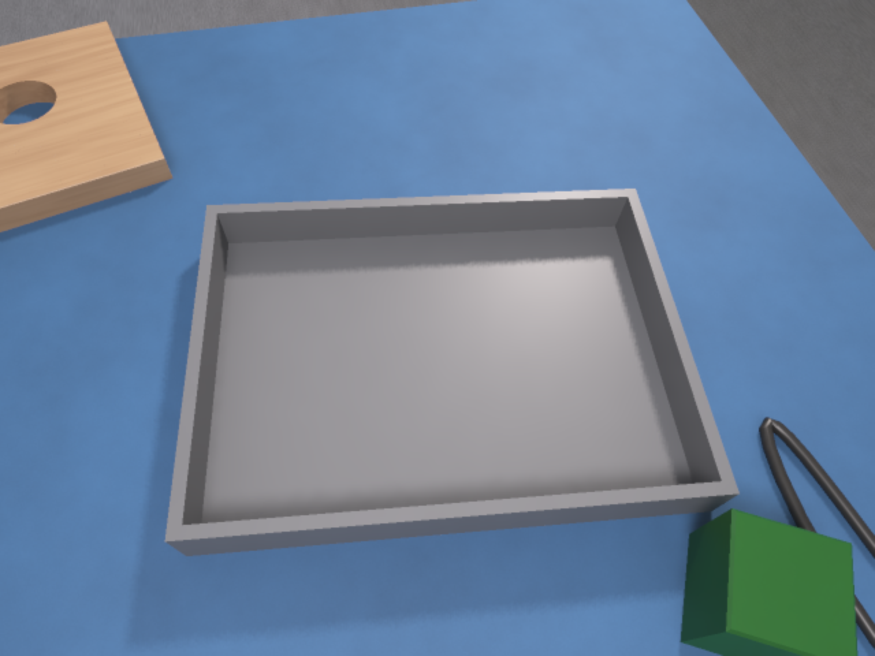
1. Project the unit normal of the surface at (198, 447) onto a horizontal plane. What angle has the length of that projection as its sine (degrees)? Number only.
90
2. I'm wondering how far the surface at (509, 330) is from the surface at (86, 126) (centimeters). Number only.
28.1
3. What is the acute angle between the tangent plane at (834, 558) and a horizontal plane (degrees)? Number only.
0
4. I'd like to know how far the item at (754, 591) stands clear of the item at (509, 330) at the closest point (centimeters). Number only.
0.9
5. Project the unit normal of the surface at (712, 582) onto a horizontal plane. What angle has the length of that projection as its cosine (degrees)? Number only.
0
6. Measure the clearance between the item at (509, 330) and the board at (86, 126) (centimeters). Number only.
5.8
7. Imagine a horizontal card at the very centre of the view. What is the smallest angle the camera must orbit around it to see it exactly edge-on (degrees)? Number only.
59
